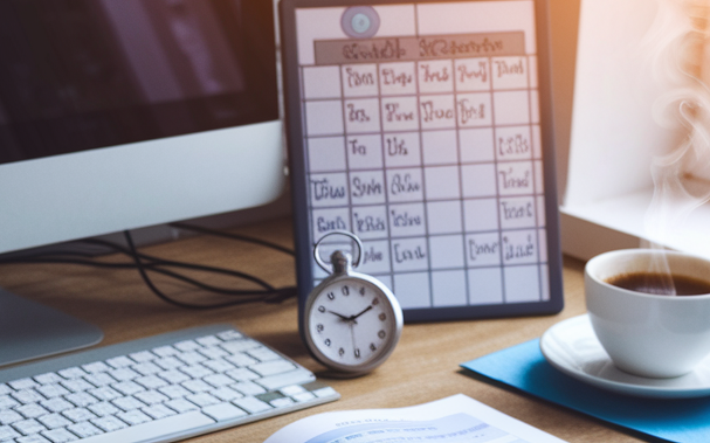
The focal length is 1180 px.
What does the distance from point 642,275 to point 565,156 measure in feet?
1.51

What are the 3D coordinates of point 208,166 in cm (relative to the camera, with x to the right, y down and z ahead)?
(-14, -5, 117)

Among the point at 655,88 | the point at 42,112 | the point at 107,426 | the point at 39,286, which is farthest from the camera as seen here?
the point at 655,88

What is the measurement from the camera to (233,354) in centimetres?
106

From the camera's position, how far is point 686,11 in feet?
5.17

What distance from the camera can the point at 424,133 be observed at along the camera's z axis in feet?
3.96

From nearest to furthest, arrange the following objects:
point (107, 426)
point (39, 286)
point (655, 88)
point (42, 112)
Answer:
1. point (107, 426)
2. point (42, 112)
3. point (39, 286)
4. point (655, 88)

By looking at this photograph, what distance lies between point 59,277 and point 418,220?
0.41m

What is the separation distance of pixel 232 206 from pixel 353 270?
0.49 ft

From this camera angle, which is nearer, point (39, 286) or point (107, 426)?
point (107, 426)

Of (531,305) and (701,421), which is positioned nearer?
(701,421)

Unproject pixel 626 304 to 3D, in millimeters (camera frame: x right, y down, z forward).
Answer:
(222, 69, 996)

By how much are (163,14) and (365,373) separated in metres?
0.39

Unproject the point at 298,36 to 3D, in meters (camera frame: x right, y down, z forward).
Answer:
(-0.06, -0.18, 1.18)

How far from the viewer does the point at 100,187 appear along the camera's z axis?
1104 mm

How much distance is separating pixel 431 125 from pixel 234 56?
8.2 inches

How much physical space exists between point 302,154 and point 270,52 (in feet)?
0.37

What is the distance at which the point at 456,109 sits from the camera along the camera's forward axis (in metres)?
1.22

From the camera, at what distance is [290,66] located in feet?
3.85

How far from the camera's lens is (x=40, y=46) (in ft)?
3.47

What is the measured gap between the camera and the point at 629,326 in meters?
1.00

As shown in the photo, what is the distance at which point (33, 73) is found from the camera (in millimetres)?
1054

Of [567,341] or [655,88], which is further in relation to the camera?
[655,88]
